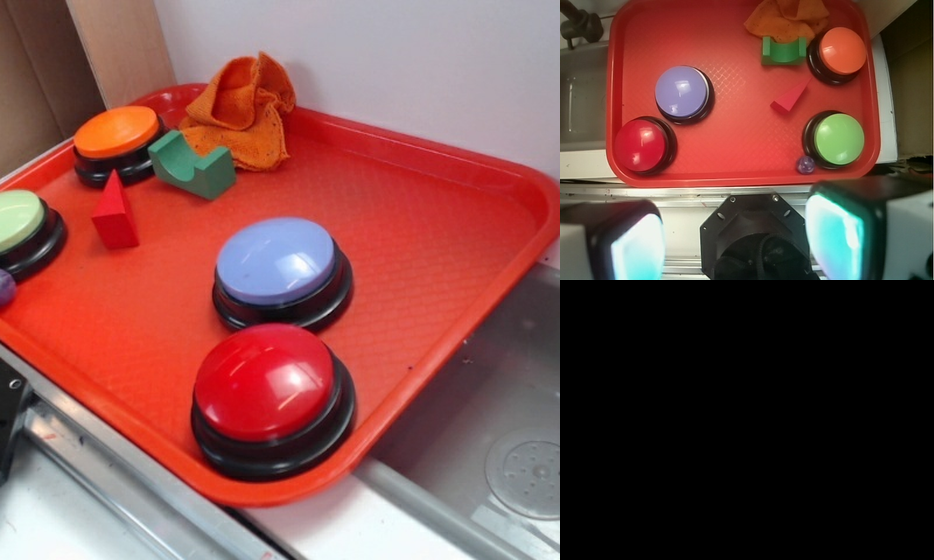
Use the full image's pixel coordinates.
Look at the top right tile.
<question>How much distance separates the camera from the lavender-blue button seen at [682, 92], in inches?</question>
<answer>10.3</answer>
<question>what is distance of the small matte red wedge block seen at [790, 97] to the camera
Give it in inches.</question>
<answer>10.4</answer>
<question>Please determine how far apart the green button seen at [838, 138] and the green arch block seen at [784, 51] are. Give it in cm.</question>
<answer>14.7</answer>
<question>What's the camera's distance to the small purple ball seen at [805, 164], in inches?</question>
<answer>10.6</answer>
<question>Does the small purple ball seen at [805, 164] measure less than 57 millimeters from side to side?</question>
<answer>yes</answer>
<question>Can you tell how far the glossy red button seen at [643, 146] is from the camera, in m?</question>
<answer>0.259</answer>
